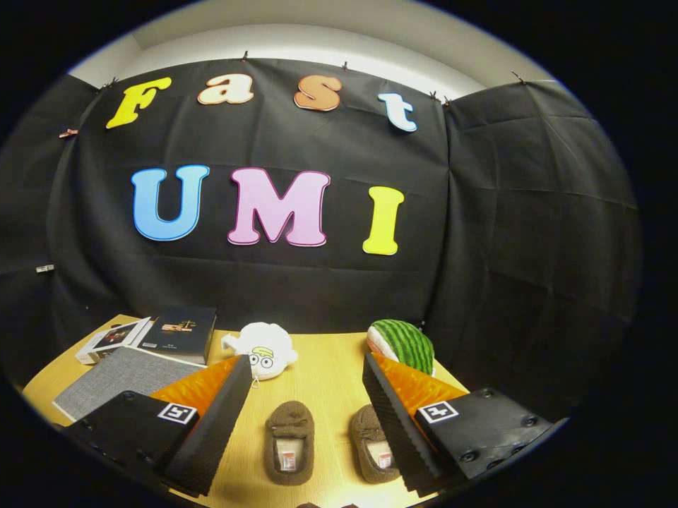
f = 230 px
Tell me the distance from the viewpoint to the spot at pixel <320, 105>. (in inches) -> 29.8 inches
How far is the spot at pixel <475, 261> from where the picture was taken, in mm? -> 911 millimeters
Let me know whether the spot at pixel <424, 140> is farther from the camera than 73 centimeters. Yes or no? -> Yes
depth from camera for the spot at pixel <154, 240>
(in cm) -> 64.6 centimeters
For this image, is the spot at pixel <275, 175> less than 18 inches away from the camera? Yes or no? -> No
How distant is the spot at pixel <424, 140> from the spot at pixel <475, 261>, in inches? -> 27.0 inches
